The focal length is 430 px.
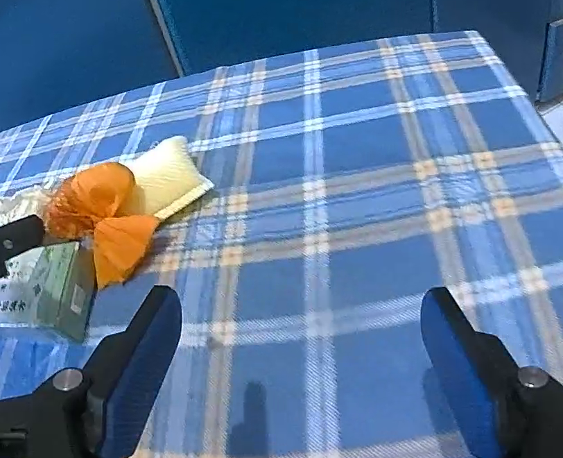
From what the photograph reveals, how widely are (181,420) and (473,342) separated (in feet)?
0.470

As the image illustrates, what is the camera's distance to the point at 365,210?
23.4 centimetres

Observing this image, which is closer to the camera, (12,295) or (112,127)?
(12,295)

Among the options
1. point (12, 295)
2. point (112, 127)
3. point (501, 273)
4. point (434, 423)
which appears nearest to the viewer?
point (434, 423)

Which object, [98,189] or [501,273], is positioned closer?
[501,273]

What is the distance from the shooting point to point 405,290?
196mm

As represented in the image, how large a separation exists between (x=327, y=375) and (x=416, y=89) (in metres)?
0.219

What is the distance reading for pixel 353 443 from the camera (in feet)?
0.514

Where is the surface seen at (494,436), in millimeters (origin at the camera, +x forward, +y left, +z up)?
(65, -38, -39)

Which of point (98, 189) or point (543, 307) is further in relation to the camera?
point (98, 189)

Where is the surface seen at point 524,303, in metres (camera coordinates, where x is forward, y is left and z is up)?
(0.172, -0.111, -0.037)

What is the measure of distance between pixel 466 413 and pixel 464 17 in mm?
837

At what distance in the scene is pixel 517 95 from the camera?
0.865ft

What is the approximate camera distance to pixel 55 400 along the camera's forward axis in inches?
2.78

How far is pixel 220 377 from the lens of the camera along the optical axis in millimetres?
191

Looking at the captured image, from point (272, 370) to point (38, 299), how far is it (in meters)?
0.139

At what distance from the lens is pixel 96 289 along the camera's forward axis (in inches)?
9.59

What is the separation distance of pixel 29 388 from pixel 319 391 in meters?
0.169

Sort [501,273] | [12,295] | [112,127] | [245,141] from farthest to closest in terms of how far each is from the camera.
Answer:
[112,127]
[245,141]
[12,295]
[501,273]

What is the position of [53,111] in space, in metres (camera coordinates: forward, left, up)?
(0.552, 0.342, 0.165)

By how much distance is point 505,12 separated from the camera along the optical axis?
73.2 cm

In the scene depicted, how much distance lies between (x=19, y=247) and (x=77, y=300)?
0.045 metres

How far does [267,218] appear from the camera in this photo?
9.74 inches
